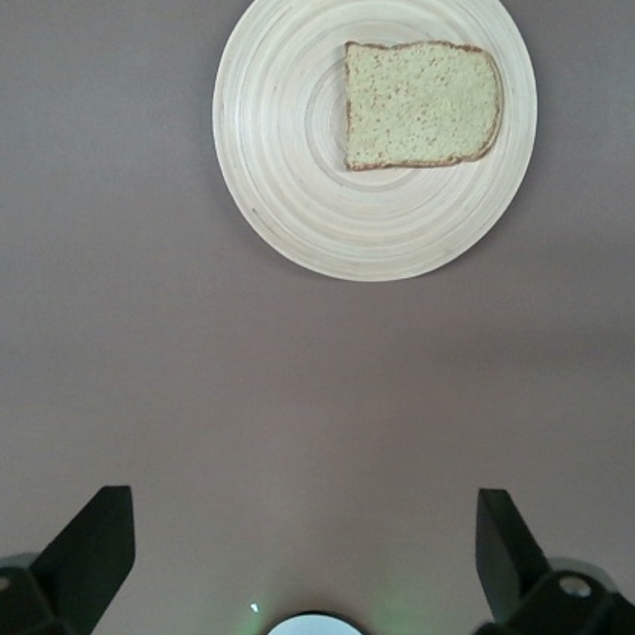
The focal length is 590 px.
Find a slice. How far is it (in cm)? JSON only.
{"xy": [422, 100], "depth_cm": 54.3}
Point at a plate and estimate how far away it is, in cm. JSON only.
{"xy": [385, 224], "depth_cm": 58.6}
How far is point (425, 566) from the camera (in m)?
0.686
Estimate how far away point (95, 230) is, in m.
0.622
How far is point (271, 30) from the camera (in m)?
0.543
